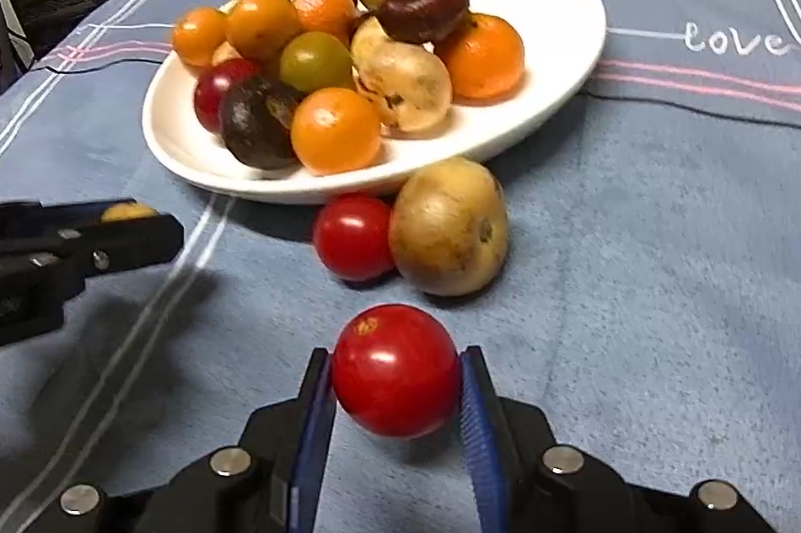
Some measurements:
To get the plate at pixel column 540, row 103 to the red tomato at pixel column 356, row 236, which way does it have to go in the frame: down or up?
down
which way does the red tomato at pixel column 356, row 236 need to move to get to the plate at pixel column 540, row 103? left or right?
right
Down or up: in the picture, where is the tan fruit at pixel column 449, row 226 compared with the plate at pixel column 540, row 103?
down
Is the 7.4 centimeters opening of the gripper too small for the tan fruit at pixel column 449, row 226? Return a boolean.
False
